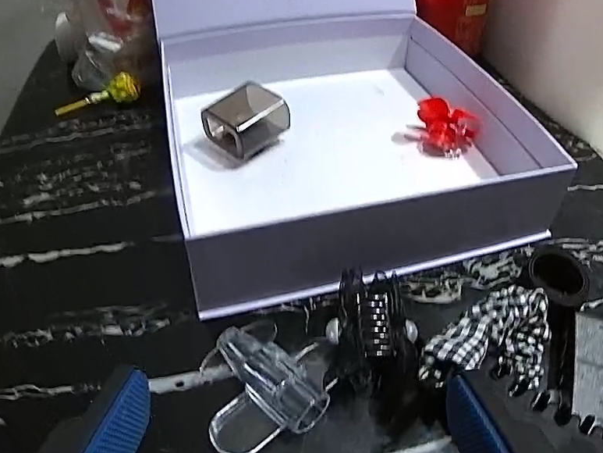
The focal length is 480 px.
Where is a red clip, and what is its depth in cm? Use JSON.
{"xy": [445, 128], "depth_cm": 32.4}
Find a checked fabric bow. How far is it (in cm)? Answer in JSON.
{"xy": [490, 333], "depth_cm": 19.0}
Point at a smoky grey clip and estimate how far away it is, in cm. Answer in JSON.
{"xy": [244, 119], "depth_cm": 30.4}
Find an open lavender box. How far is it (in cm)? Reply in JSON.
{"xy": [375, 247], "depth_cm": 24.4}
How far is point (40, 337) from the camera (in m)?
0.235
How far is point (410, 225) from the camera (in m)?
0.238
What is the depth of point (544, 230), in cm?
28.1
